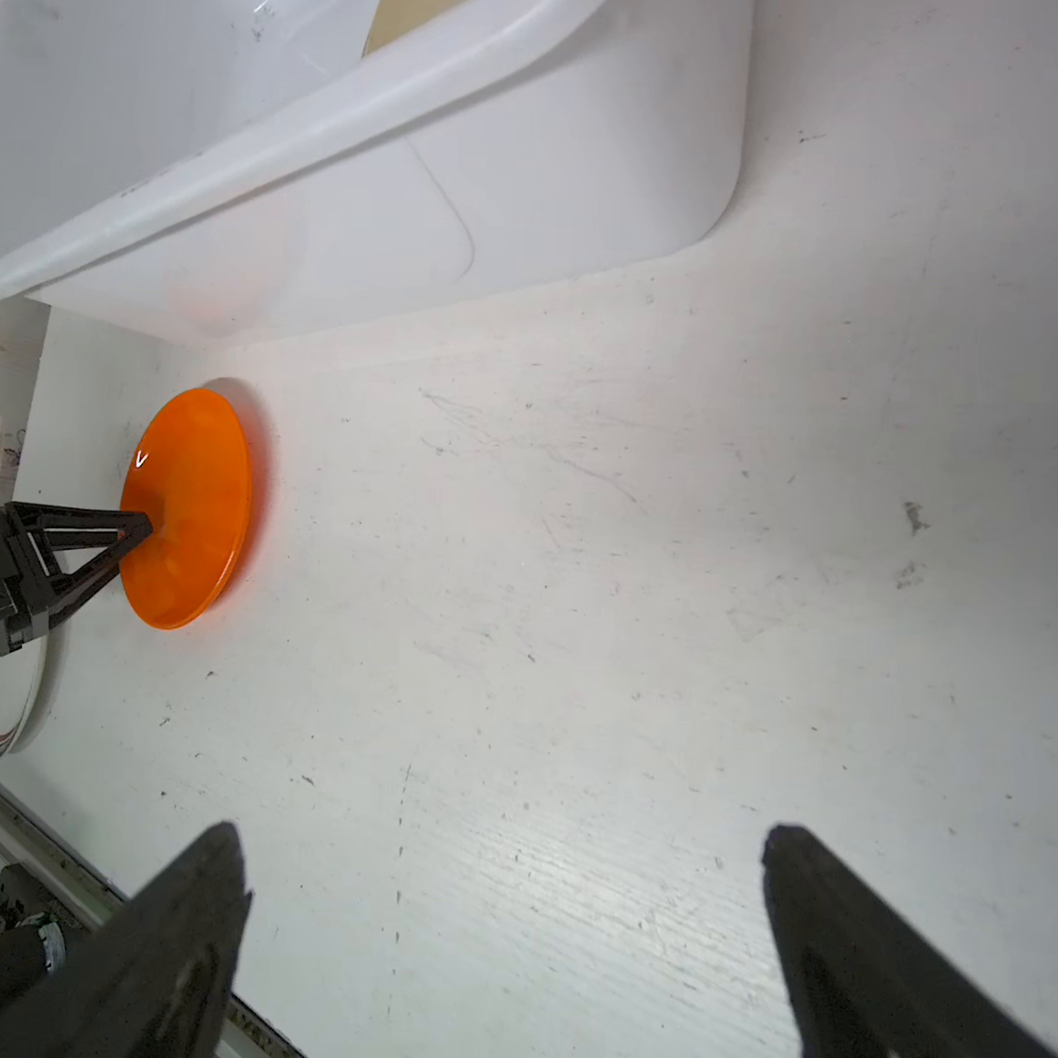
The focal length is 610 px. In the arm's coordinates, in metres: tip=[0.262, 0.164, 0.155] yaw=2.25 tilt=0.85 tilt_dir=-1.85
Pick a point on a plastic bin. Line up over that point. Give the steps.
Plastic bin: at (275, 163)
Going straight down, the gripper lands at: (729, 735)
Offset right in the image ≈ -0.080 m
Offset up in the image ≈ 0.154 m
Image right, in the arm's axes = (cos(yaw), sin(yaw)) = (cos(2.25), sin(2.25)) = (-0.628, 0.778)
Image up, in the arm's axes = (-sin(yaw), cos(yaw)) = (-0.778, -0.628)
Move = offset right * image right + offset up * image up = -0.080 * (-0.628, 0.778) + 0.154 * (-0.778, -0.628) = (-0.070, -0.159) m
Target = tip + move = (0.262, 0.164) + (-0.070, -0.159) = (0.192, 0.005) m
Length of the move = sqrt((-0.070)^2 + (-0.159)^2) = 0.174 m
Already lined up (within 0.02 m)? 0.174 >= 0.02, so no
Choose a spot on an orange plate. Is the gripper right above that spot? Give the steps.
Orange plate: at (190, 510)
Going straight down, the gripper lands at: (729, 735)
Offset right in the image ≈ -0.351 m
Offset up in the image ≈ 0.113 m
Image right, in the arm's axes = (cos(yaw), sin(yaw)) = (cos(2.25), sin(2.25)) = (-0.628, 0.778)
Image up, in the arm's axes = (-sin(yaw), cos(yaw)) = (-0.778, -0.628)
Move = offset right * image right + offset up * image up = -0.351 * (-0.628, 0.778) + 0.113 * (-0.778, -0.628) = (0.133, -0.344) m
Target = tip + move = (0.262, 0.164) + (0.133, -0.344) = (0.395, -0.180) m
Length of the move = sqrt(0.133^2 + (-0.344)^2) = 0.369 m
Lined up (within 0.02 m)? 0.369 >= 0.02, so no
